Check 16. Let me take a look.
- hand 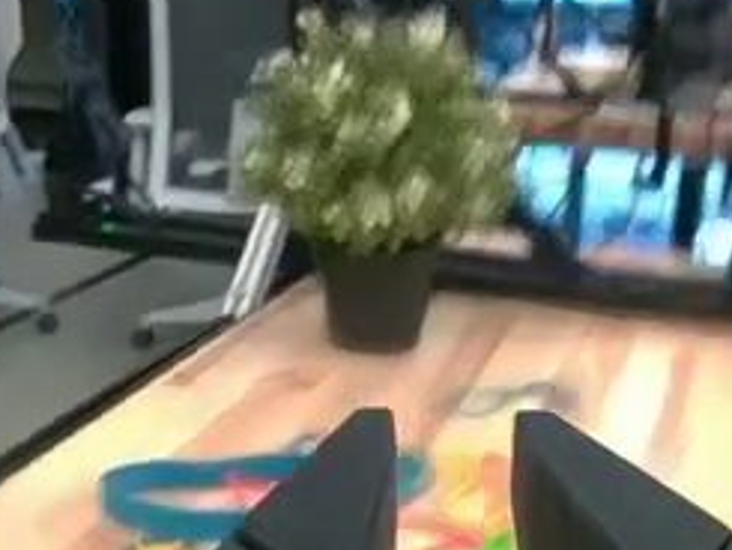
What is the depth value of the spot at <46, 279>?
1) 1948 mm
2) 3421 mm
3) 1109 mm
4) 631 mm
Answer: 2)
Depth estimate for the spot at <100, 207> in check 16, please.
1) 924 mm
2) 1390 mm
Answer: 1)
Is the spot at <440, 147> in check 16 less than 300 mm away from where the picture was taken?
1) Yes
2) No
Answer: 2)
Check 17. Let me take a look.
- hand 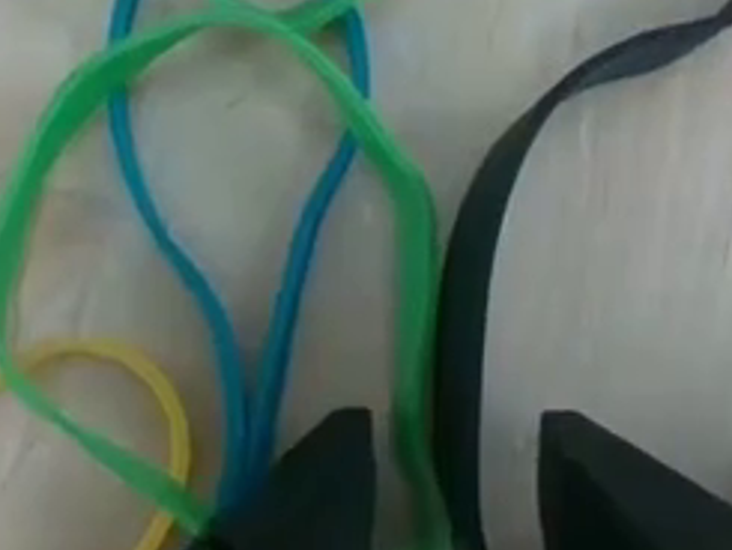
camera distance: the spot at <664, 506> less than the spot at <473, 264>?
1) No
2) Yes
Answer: 2)
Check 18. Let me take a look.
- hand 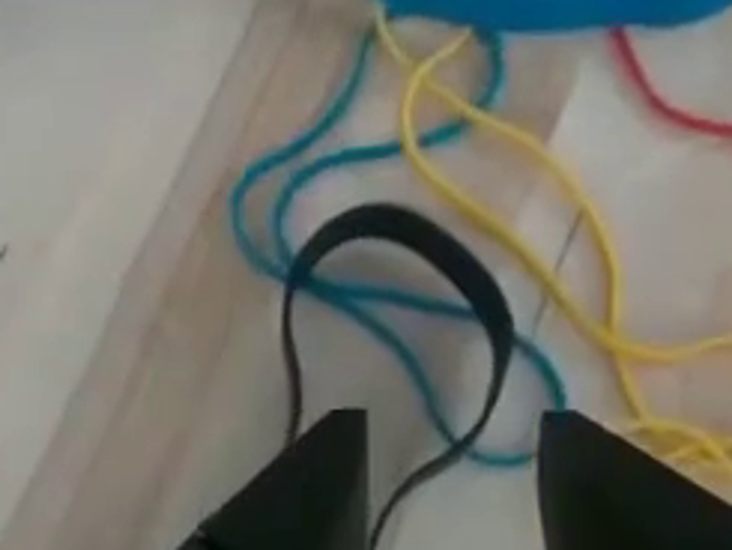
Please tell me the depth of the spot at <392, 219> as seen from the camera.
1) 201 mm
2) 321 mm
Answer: 1)
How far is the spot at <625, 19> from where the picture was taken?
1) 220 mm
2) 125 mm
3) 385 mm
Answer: 1)
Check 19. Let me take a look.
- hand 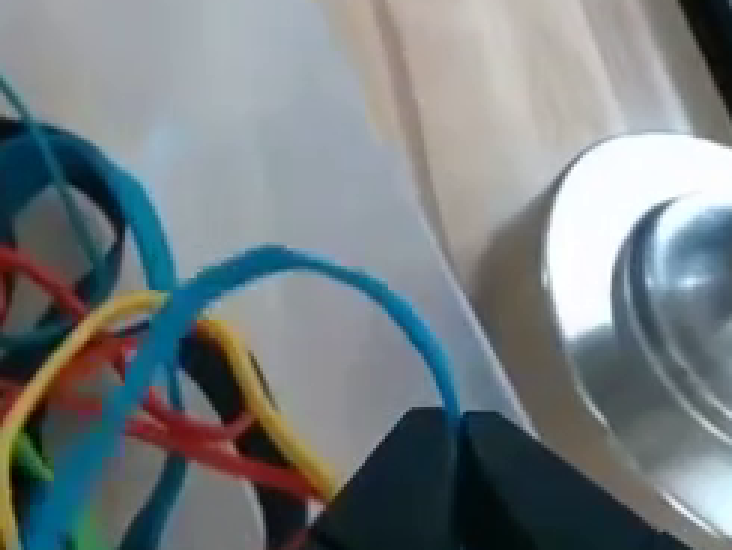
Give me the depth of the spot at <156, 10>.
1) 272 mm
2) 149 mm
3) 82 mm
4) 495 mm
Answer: 1)
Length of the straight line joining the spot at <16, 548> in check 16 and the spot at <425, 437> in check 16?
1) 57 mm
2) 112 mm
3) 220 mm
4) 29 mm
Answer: 3)
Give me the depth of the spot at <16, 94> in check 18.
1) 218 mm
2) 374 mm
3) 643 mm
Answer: 1)
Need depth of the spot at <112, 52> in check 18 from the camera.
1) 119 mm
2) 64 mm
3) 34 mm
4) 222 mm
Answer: 4)
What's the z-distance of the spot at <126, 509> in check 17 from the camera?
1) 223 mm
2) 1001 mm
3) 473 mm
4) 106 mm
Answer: 4)
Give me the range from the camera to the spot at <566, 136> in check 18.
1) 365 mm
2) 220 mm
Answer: 2)
